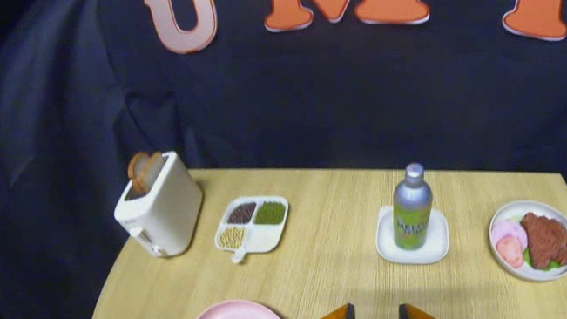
From the camera's viewpoint, the closer of the spot at pixel <361, 189> and the bottle near <412, 216> is the bottle near <412, 216>.
From the camera's viewpoint, the closer of the divided tray near <252, 222> and the meat plate near <534, 239> is the meat plate.
From the camera's viewpoint, the closer of the spot at pixel <259, 7> and the spot at pixel <489, 68> is the spot at pixel <489, 68>.
From the camera's viewpoint, the closer of the toaster near <159, 207> and the spot at pixel <414, 13> is the spot at pixel <414, 13>.
